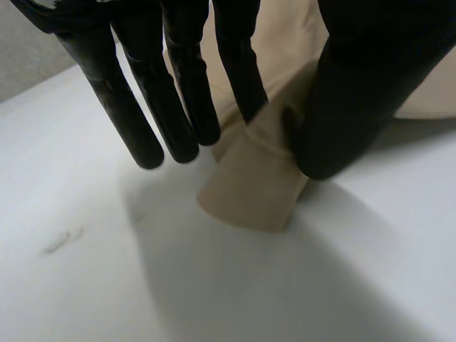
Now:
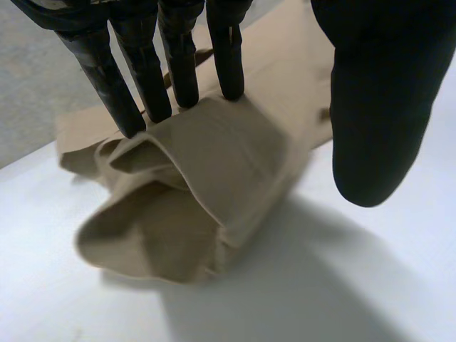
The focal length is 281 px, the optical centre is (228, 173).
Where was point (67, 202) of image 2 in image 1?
[82, 122]
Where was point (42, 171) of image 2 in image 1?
[43, 104]
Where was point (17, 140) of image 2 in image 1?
[5, 78]
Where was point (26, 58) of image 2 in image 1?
out of view
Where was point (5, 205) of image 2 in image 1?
[14, 132]
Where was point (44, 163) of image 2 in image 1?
[42, 98]
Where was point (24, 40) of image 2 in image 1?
out of view
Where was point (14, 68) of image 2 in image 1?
out of view
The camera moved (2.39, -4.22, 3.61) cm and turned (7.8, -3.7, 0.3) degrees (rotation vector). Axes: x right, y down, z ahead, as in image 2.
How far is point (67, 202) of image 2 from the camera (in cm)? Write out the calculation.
Match in image 1: (82, 122)
Lens distortion: small
Without the rotation = (82, 122) rotated by (-7.8, 3.7, -0.3) degrees = (106, 162)
Disparity in y = 162 - 202 = -40 px
Pixels from centre = 162 - 173 = -11 px
Depth = (focal length × move down - pixels from centre × move ahead) / disparity = (281 × (-4.22) - (-11) × 3.61) / (-40) = (-1185.82 - (-39.71)) / (-40) = -1146.11 / (-40) = 28.7 cm
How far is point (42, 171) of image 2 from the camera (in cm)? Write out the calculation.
Match in image 1: (43, 104)
Lens distortion: small
Without the rotation = (43, 104) rotated by (-7.8, 3.7, -0.3) degrees = (72, 146)
Disparity in x = 72 - 42 = 30 px
Pixels from centre = 72 - 228 = -156 px
Depth = (focal length × move right - pixels from centre × move ahead) / disparity = (281 × 2.39 - (-156) × 3.61) / 30 = (671.59 - (-563.16)) / 30 = 1234.75 / 30 = 41.2 cm
